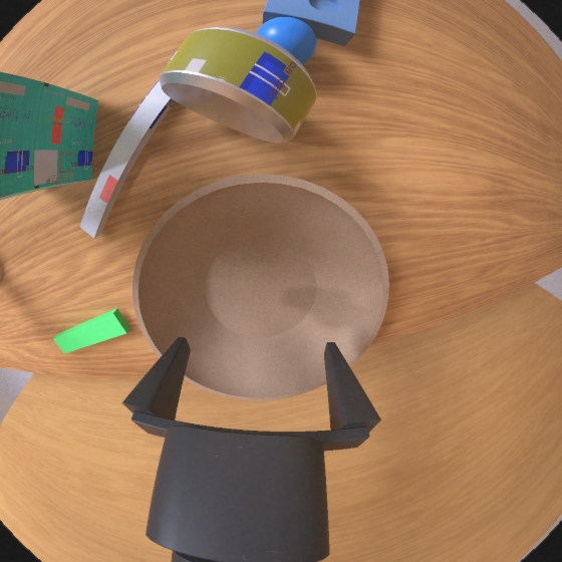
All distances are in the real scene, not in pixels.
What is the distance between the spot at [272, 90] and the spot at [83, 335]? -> 29 cm
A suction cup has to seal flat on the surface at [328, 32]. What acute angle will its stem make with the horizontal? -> 0°
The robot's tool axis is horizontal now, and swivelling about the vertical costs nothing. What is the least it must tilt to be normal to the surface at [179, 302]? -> 54°
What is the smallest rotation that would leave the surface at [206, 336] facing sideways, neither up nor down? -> 56°
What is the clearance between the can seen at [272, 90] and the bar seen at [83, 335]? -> 19 cm
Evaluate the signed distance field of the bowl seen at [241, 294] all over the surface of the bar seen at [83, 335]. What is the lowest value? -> 6 cm
